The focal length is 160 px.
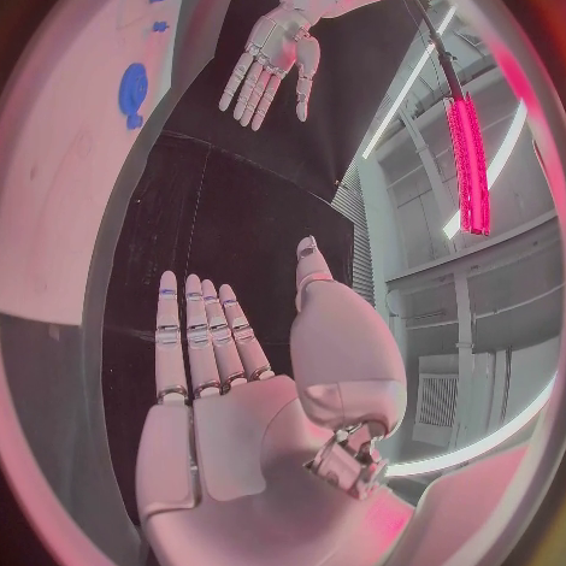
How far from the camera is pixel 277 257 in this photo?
91.9cm

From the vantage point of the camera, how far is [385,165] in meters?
2.367

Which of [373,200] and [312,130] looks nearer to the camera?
[312,130]

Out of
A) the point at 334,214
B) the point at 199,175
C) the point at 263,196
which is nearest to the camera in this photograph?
the point at 199,175

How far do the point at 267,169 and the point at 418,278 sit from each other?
1919 millimetres

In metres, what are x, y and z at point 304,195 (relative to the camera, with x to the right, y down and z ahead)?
(0.144, -0.474, 1.038)

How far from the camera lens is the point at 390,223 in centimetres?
217.6

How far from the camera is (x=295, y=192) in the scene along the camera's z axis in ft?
3.301

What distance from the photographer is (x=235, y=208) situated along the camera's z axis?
801mm

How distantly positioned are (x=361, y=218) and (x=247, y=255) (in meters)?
1.402

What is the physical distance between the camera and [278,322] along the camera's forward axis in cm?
91.3

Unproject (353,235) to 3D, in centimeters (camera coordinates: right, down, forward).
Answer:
(59.4, -32.0, 127.8)

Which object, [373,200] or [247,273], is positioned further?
[373,200]

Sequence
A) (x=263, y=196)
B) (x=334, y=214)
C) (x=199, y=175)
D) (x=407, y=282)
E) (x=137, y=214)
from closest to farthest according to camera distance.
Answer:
(x=137, y=214) < (x=199, y=175) < (x=263, y=196) < (x=334, y=214) < (x=407, y=282)

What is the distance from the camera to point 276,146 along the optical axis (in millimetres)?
823

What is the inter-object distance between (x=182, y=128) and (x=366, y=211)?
6.225 feet

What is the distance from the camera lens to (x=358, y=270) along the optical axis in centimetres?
144.7

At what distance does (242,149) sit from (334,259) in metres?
0.830

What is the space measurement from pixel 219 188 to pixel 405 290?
2.188 m

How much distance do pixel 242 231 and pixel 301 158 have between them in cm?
54.6

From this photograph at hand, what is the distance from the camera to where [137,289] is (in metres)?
0.531

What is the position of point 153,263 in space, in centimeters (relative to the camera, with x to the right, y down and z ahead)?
(-56.6, -7.0, 57.4)

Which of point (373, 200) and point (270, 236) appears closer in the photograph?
point (270, 236)
